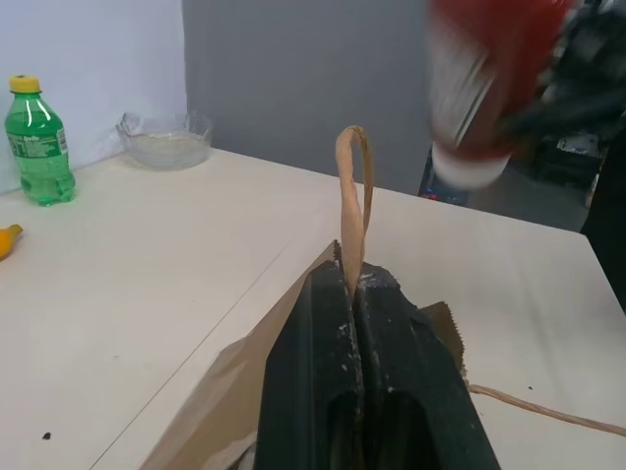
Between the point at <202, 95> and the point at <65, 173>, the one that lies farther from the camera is the point at <202, 95>.
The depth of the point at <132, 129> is 72.7 cm.
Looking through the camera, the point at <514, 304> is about 43.7 cm away.
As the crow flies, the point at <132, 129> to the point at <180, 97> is 14.2 cm.
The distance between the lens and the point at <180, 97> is 81.7 cm.
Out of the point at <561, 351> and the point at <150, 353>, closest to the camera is the point at <150, 353>.
